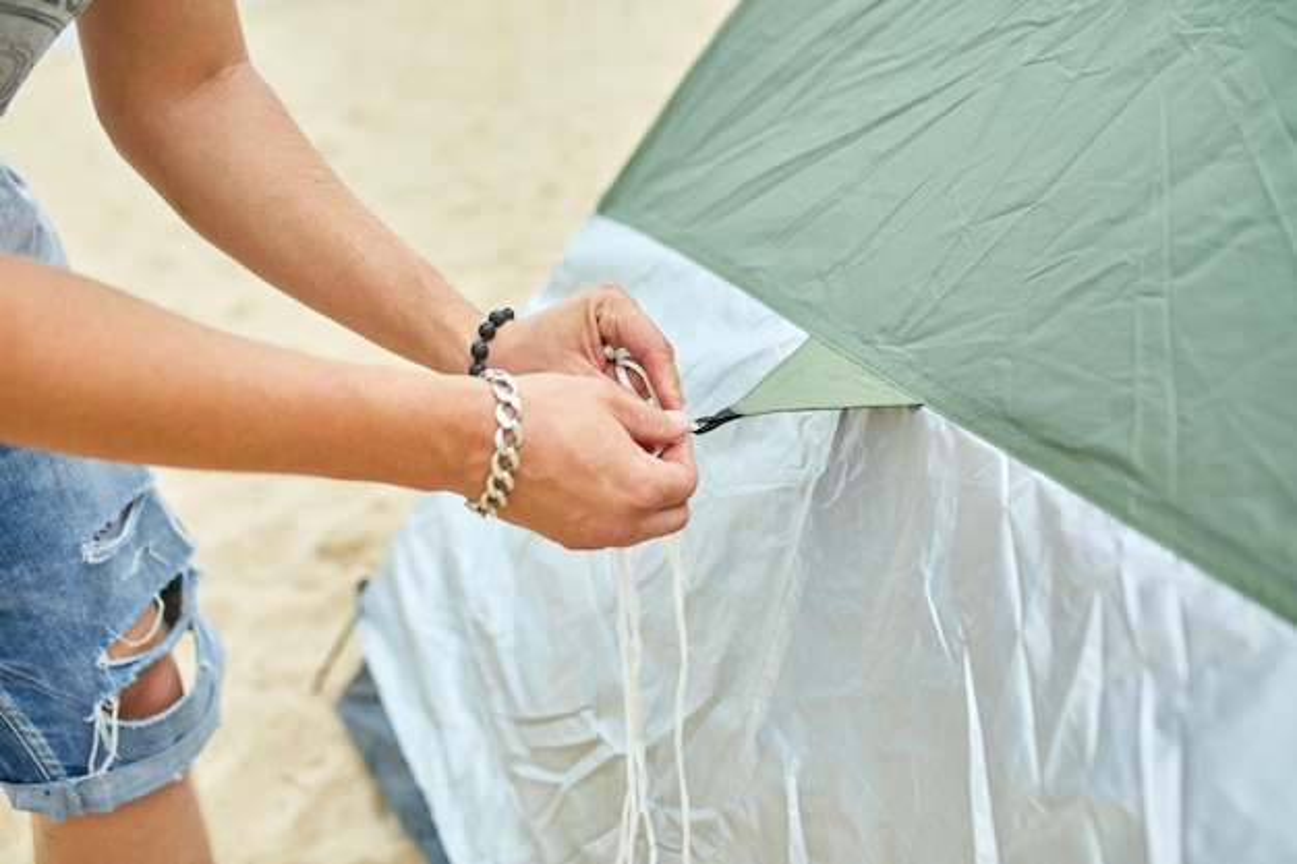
**From the camera's point of view, is the silver chain bracelet @ [502, 444] more than 1600 millimetres away? Reply YES or NO.**
NO

**Is the spot at pixel [777, 100] more than 1000 millimetres from where the picture was taken? Reply YES or NO.**
YES

**how much behind the spot at pixel [1109, 682] is the spot at pixel [821, 282]
No need to be exact. Don't use digits.**
two hundred sixteen millimetres

